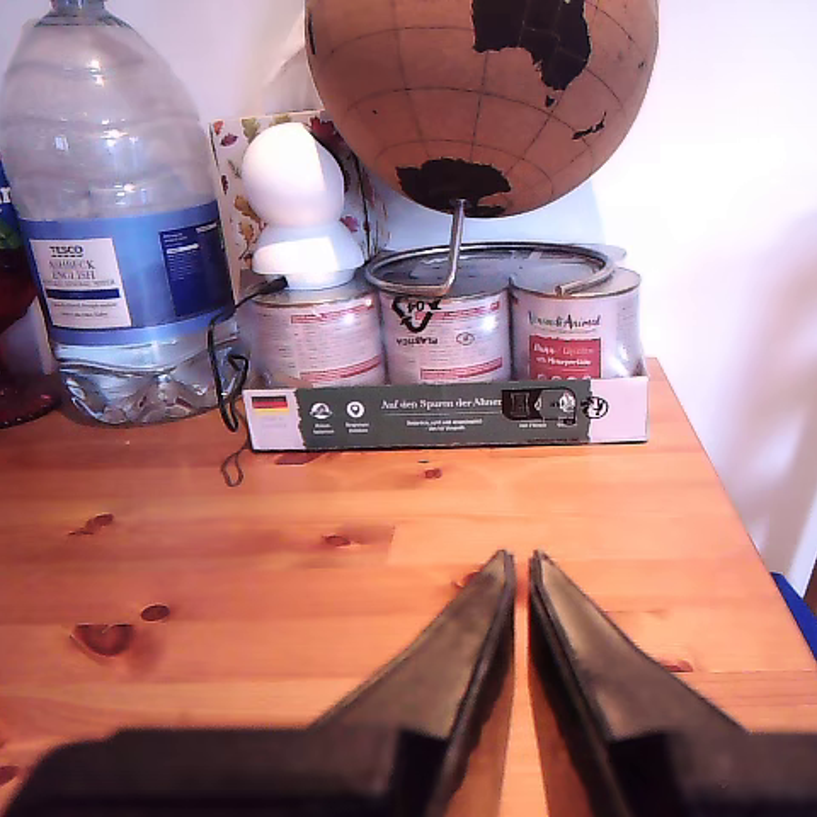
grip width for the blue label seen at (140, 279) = 101 millimetres.
